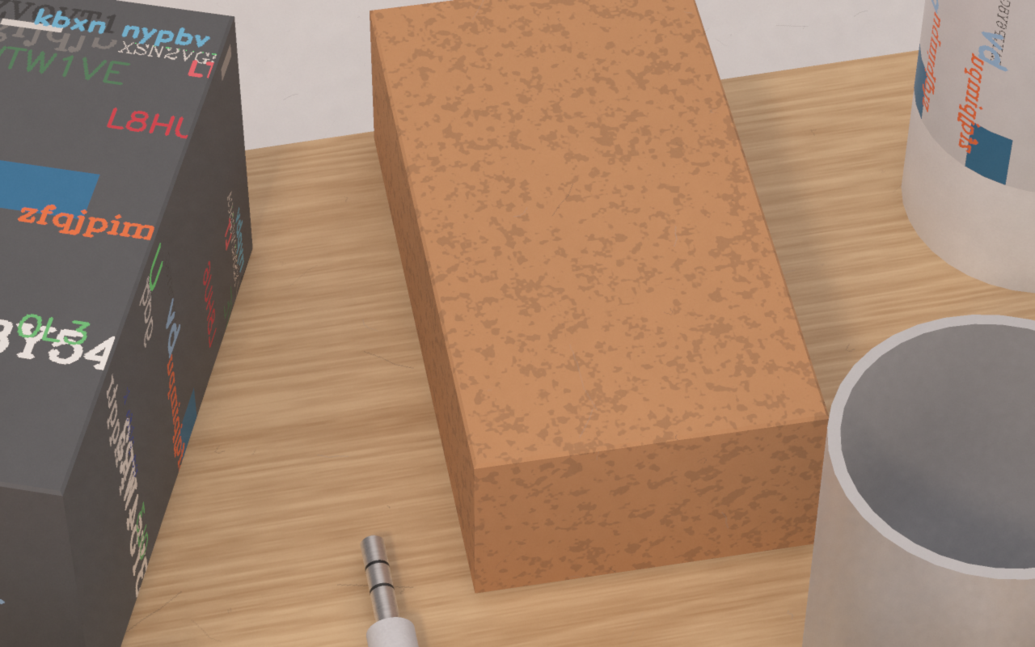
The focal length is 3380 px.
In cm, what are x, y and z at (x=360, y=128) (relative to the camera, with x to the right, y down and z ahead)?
(-9.4, -11.6, 200.9)

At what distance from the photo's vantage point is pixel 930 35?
2.990 ft

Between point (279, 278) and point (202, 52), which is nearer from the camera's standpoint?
point (202, 52)

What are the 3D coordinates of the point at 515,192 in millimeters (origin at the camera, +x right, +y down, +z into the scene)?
(-1, -35, 896)

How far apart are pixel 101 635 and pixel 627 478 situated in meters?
0.137

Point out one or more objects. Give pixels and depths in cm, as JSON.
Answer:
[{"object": "box", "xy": [592, 289], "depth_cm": 87.3}]

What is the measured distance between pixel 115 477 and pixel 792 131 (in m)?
0.256

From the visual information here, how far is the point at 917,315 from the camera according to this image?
3.078ft

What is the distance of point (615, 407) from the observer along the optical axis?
0.847 metres

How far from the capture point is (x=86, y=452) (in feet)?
2.608

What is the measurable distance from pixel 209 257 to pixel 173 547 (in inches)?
3.07

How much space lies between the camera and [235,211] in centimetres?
92.3

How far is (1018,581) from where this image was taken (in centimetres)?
75.3

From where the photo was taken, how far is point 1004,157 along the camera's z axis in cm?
90.9

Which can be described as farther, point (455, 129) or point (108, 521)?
point (455, 129)

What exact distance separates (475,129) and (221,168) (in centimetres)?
6.9

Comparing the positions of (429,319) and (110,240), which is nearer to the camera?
(110,240)

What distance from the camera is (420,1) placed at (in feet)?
6.832
